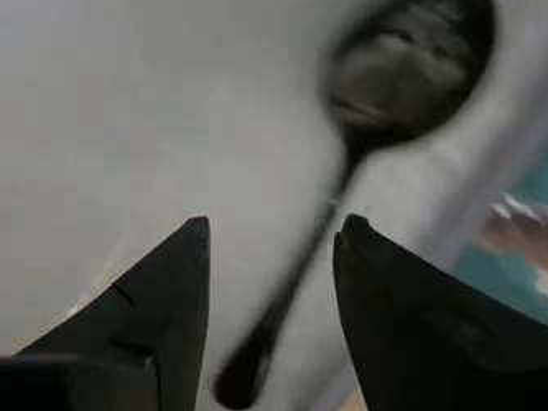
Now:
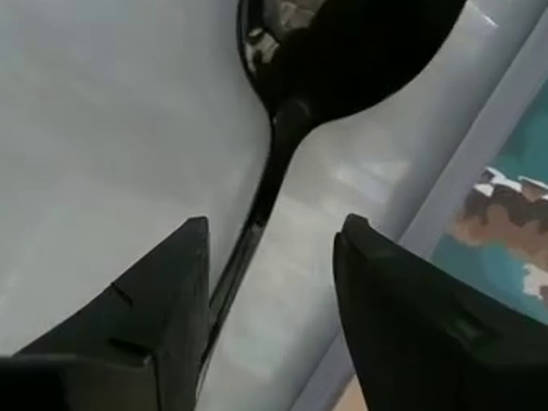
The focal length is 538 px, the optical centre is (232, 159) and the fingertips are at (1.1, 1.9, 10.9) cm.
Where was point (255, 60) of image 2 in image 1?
[334, 101]
